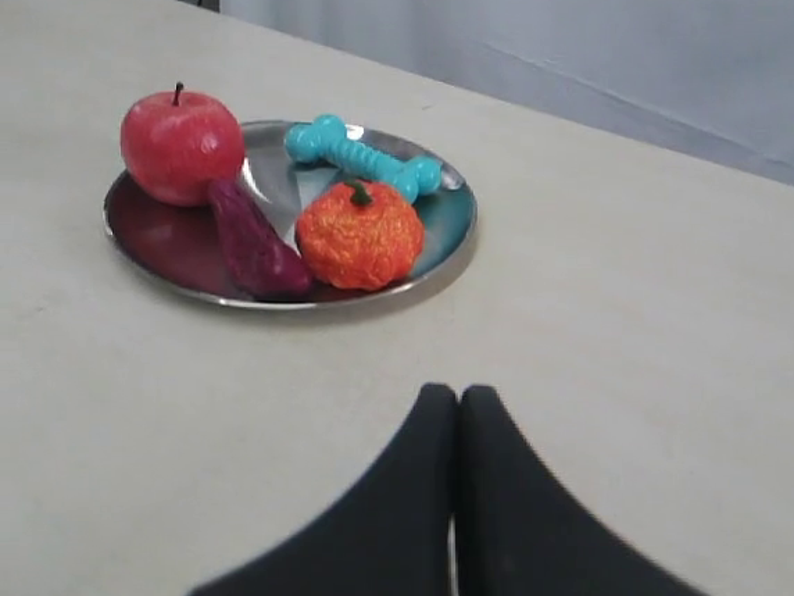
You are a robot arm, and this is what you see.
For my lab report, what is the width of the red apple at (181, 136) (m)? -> About 0.081m.
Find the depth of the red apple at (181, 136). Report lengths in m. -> About 0.463m.
